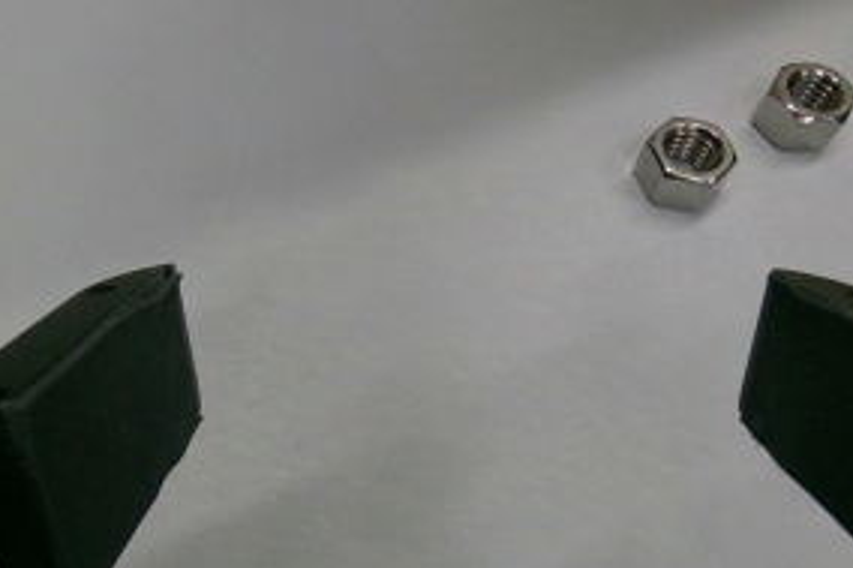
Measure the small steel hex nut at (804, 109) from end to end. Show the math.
Physical span: about 2.4 cm
Opposite edges: (782, 146), (829, 69)
Span in the image = sqrt((829 - 782)^2 + (146 - 69)^2) = 90 px
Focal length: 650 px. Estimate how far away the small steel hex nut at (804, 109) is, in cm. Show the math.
Depth = focal length * physical span / span in the image = 650 * 2.4 / 90 = 17.3 cm
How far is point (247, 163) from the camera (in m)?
0.18
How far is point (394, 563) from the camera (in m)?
0.13
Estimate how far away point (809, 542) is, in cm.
13.7
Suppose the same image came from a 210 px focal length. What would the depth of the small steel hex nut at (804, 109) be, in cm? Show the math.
Depth = focal length * physical span / span in the image = 210 * 2.4 / 90 = 5.6 cm
